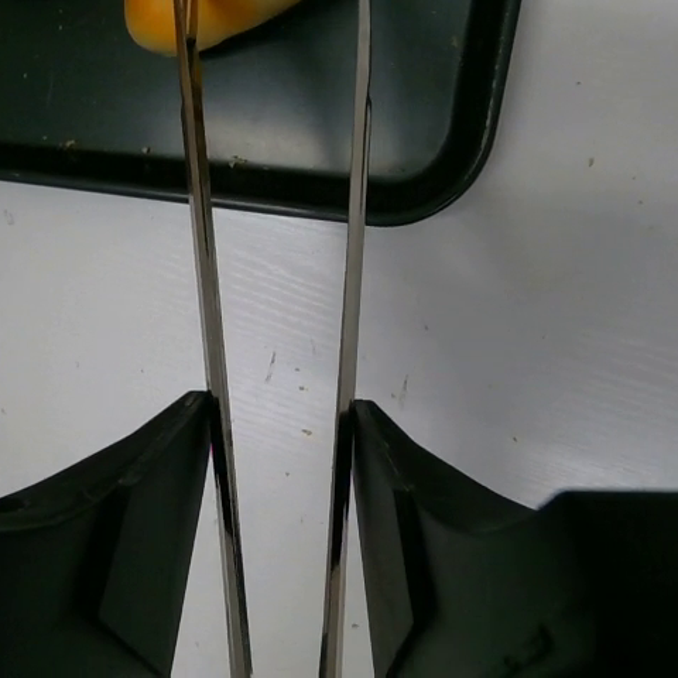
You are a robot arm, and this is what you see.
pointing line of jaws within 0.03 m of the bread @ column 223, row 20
no
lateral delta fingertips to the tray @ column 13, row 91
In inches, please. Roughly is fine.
It comes to 5 in left.
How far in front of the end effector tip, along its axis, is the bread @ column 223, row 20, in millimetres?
Around 144 mm to go.
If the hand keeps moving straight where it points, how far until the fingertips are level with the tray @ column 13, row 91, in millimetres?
About 172 mm, forward only.
